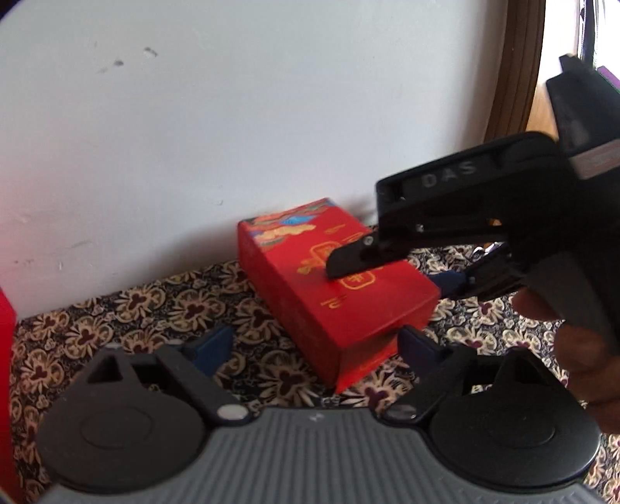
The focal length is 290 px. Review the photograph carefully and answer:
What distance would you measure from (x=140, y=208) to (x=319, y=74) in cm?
22.6

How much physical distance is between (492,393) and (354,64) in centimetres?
33.0

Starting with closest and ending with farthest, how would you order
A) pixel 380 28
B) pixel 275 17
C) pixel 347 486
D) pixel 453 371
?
pixel 347 486 < pixel 453 371 < pixel 275 17 < pixel 380 28

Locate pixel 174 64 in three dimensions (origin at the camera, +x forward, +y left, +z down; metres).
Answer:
(0.174, 0.122, -0.165)

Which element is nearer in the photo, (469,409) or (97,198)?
(469,409)

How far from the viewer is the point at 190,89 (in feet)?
0.646

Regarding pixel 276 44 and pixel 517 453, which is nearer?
pixel 517 453

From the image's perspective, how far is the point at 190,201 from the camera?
0.261 m

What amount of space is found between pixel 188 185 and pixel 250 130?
0.264ft

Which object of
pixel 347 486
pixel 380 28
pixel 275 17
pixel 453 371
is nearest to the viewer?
pixel 347 486

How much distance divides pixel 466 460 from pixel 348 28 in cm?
34.9

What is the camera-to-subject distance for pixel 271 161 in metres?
0.287

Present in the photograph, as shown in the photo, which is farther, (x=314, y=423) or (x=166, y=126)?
(x=166, y=126)

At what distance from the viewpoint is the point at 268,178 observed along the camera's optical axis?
29.5 cm

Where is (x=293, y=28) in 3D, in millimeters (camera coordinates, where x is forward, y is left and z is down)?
(208, 27, -225)

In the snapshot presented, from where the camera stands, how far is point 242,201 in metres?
0.292

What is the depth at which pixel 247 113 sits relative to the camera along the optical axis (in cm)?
24.3

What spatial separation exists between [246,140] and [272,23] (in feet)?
0.403

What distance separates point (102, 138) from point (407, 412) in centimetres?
27.2

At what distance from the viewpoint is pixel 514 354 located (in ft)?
0.259

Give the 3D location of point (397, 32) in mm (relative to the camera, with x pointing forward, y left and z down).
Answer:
(261, -93, -282)

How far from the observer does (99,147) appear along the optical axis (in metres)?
0.175

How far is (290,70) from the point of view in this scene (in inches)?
9.34
